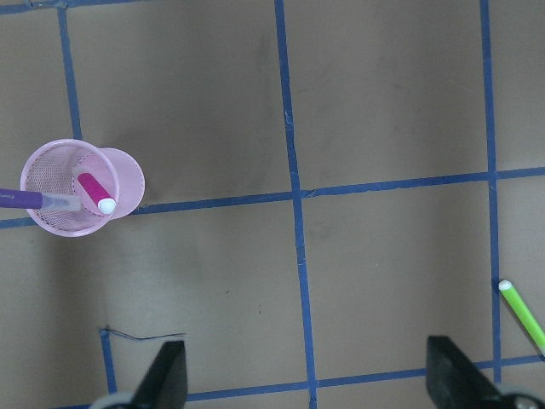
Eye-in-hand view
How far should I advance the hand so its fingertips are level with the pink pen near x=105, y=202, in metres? About 0.197 m
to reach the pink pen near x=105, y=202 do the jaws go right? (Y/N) N
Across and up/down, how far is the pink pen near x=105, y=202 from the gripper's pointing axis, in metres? Left: 0.163 m, up: 0.038 m
